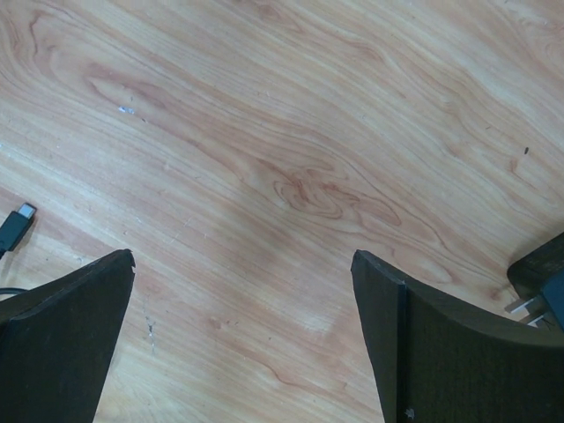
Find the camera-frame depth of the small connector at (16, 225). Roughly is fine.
About 22 cm
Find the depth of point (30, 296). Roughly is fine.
About 9 cm
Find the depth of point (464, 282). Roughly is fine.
About 25 cm
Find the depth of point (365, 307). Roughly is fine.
About 14 cm
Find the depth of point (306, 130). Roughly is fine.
About 23 cm
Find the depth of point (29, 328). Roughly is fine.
About 8 cm
